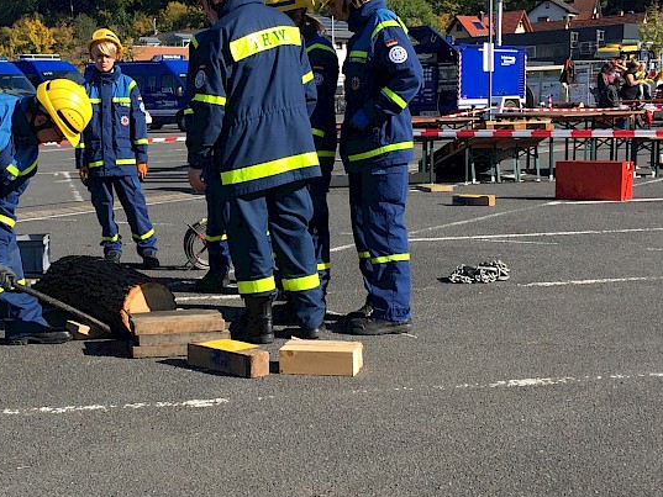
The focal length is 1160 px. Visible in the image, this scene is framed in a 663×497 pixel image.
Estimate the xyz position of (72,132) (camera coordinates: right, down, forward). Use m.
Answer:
(-1.44, -0.65, 6.37)

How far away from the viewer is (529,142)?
59.5 feet

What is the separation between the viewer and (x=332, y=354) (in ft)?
20.5

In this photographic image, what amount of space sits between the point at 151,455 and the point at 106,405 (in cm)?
86

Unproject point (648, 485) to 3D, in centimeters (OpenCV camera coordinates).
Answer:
(121, 92, 463)

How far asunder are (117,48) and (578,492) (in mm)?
6127

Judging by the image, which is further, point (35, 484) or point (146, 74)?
point (146, 74)

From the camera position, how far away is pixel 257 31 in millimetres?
6533

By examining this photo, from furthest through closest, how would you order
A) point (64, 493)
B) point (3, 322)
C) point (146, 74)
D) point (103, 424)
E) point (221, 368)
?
point (146, 74) > point (3, 322) > point (221, 368) > point (103, 424) > point (64, 493)

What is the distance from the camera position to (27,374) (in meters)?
6.28

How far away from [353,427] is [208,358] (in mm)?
1330

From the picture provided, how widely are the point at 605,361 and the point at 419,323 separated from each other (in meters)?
1.42

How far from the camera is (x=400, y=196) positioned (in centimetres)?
729

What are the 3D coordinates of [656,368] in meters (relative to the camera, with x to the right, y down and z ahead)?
(1.72, 0.65, 6.46)

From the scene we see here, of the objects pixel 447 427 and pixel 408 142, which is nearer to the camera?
pixel 447 427

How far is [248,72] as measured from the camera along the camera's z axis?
21.5ft

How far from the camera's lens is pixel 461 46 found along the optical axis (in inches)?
999

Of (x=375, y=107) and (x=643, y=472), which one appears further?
(x=375, y=107)

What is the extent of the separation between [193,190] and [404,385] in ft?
7.52

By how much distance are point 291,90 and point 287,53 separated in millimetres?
209

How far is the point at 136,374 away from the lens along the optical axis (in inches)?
248

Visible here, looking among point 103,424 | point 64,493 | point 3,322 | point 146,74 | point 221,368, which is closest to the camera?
point 64,493

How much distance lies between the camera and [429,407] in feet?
18.6
